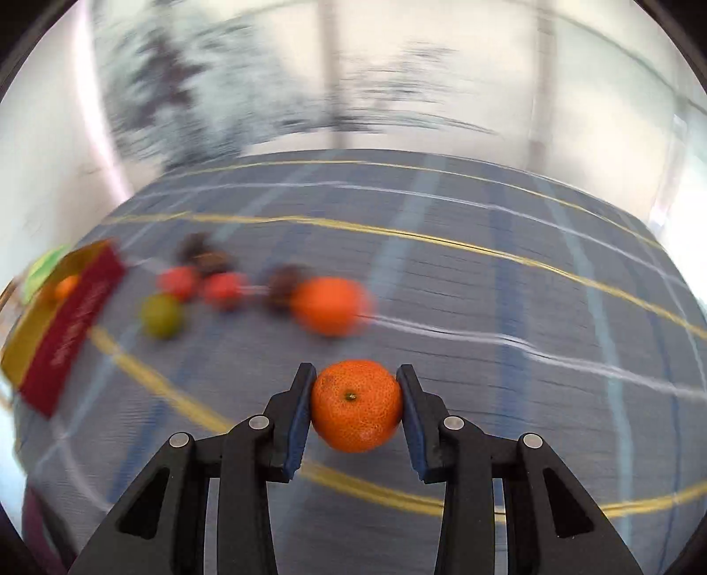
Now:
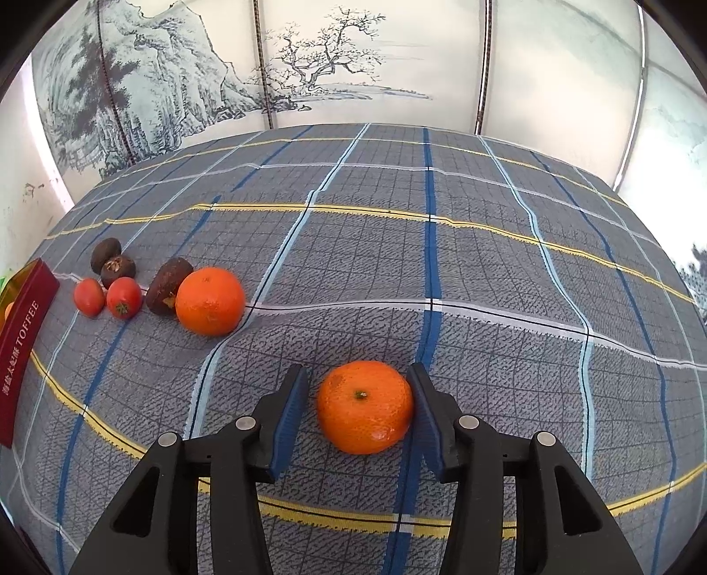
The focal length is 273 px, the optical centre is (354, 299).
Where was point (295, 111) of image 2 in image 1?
[363, 133]
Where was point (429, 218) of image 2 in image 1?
[502, 254]
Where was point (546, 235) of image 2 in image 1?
[594, 276]
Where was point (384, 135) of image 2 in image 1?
[455, 168]
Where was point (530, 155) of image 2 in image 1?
[581, 197]
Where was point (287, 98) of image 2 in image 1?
[355, 120]
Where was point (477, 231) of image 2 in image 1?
[541, 270]
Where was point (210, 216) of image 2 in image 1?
[301, 228]
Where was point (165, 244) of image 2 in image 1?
[256, 247]
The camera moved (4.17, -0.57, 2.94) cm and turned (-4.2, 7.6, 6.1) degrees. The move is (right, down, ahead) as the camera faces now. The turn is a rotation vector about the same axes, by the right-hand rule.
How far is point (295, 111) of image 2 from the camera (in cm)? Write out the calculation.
Same point in image 1: (363, 133)
Lens distortion: too large to triangulate
Depth by eye ≈ 52.0 cm
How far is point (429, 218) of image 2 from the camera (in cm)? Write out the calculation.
Same point in image 1: (502, 254)
Lens distortion: too large to triangulate
Depth by eye ≈ 21.2 cm
